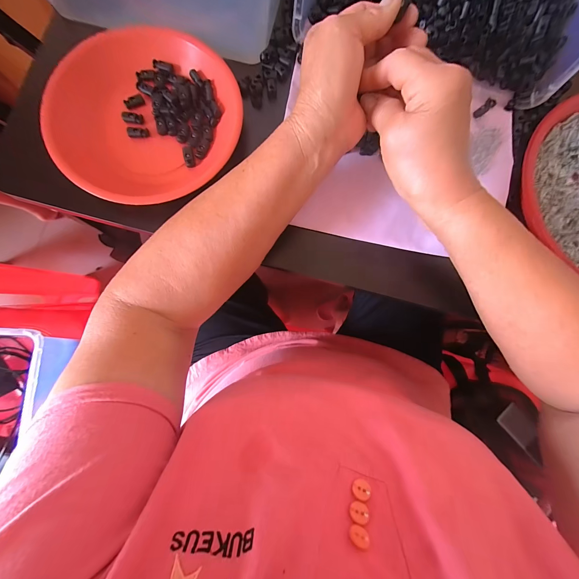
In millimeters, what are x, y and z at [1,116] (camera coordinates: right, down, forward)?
(-480, -288, 432)

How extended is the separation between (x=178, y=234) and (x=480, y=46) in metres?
0.39

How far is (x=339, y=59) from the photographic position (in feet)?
0.64

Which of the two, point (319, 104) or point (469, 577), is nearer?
point (469, 577)

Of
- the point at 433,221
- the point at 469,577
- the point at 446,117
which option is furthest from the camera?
the point at 433,221

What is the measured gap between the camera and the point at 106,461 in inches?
5.86

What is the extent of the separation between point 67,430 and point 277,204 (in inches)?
8.30

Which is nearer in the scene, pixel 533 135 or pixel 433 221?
pixel 433 221

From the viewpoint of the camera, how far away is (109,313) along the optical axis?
218 mm

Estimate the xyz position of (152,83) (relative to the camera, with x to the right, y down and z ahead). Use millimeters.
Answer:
(-153, -228, 291)

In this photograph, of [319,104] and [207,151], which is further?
[207,151]

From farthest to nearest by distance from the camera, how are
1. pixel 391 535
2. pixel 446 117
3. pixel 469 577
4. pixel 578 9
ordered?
pixel 578 9, pixel 446 117, pixel 391 535, pixel 469 577

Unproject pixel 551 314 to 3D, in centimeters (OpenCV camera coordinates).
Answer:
(20.1, 1.9, 21.0)

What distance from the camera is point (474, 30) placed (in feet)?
0.99

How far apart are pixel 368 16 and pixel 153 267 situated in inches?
10.07

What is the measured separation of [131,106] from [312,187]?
22.7cm

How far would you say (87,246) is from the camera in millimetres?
1260

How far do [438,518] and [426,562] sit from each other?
0.02m

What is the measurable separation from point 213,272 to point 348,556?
0.681ft

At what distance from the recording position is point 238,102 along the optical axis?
277 mm

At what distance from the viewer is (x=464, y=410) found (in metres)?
0.57

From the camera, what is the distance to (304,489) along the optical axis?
0.560ft

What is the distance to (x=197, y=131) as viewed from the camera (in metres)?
0.29
